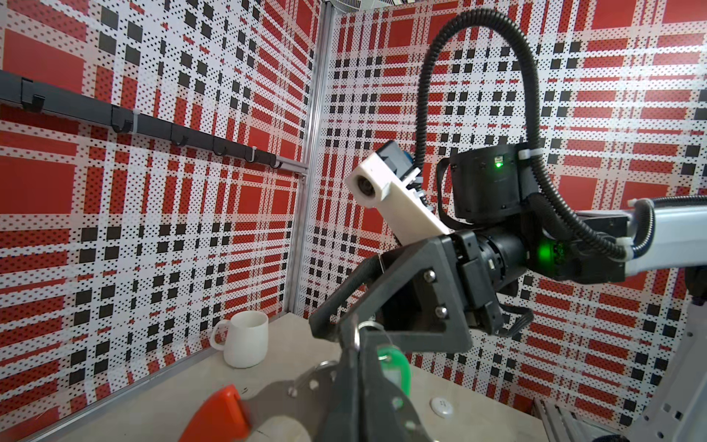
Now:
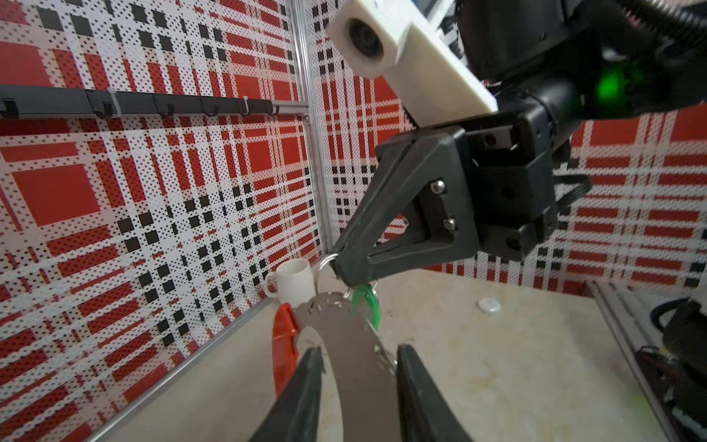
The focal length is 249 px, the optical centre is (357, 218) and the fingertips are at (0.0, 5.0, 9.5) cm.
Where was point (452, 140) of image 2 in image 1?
[439, 242]
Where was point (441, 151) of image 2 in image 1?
[431, 247]
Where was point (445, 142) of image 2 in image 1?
[434, 242]
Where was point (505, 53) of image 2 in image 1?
[476, 207]
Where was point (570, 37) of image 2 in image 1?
[522, 212]
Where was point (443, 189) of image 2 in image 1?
[434, 279]
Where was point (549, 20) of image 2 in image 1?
[509, 197]
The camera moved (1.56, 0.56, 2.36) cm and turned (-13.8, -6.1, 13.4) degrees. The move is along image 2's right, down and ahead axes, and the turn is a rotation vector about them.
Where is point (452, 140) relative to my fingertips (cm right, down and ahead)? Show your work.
Same point in image 1: (439, 242)
Lens distortion: small, but non-square pixels can throw off triangulation
Depth by eye ≈ 12.1 cm
Right of the camera ≈ 4.6 cm
Down from the camera ≈ -3.6 cm
Offset = (right, down, depth) - fingertips = (4.6, -3.6, 12.1) - (0.0, 5.0, 9.5) = (4.6, -8.6, 2.6) cm
Between the fingers? no
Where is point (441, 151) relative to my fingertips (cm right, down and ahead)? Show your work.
Same point in image 1: (431, 247)
Lens distortion: small, but non-square pixels can throw off triangulation
Depth by eye ≈ 12.1 cm
Right of the camera ≈ 4.1 cm
Down from the camera ≈ -3.1 cm
Offset = (right, down, depth) - fingertips = (4.1, -3.1, 12.1) - (0.0, 5.0, 9.5) = (4.1, -8.1, 2.6) cm
Between the fingers? no
